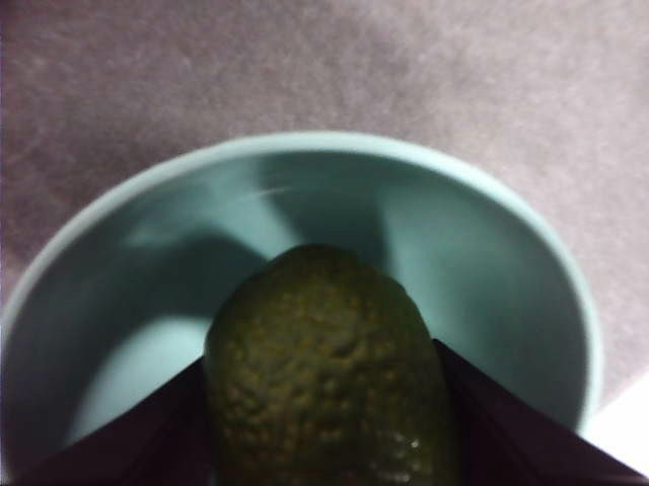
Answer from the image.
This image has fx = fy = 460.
Report the depth value at the avocado @ x=330, y=376.

8.2 centimeters

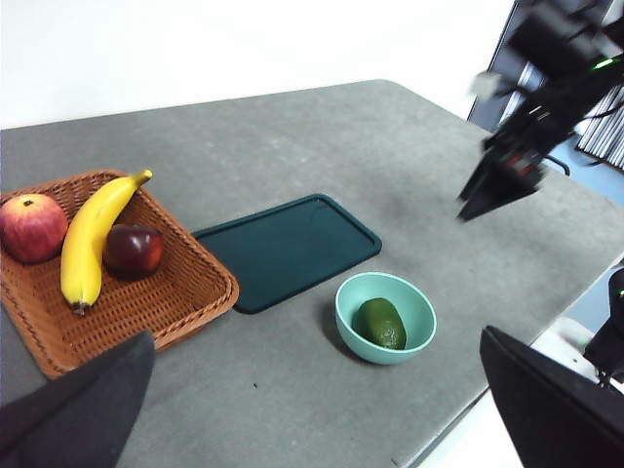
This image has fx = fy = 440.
Report the depth value at the flat dark tray @ x=288, y=249.

64.9 centimeters

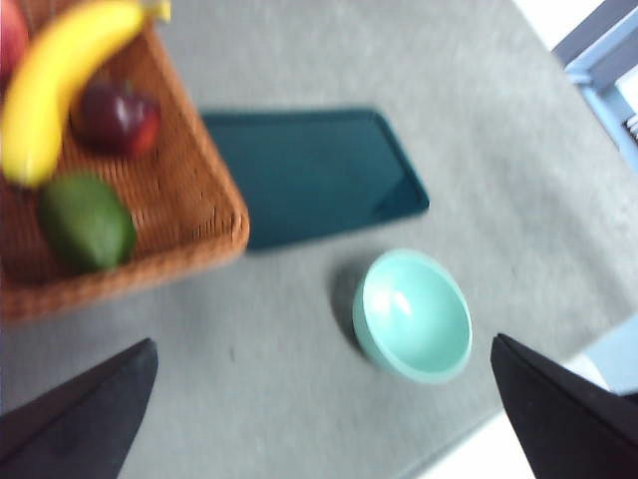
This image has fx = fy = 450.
Report the depth value at the banana @ x=60, y=84.

35.0 centimeters

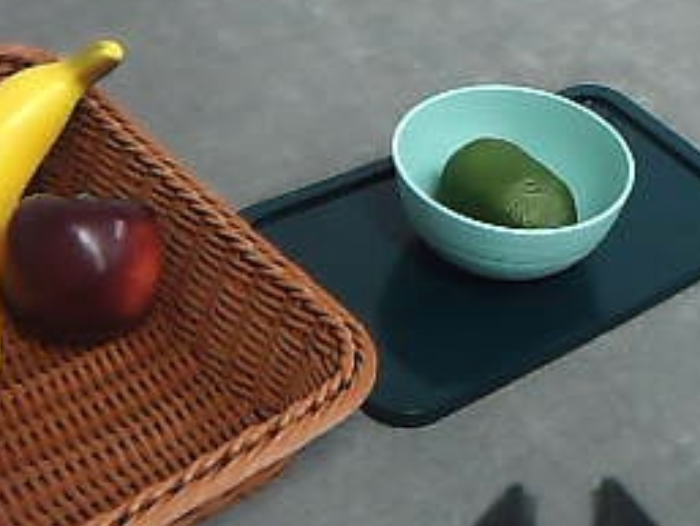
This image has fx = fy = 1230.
Report the depth value at the surface at x=679, y=134.

72.7 centimeters

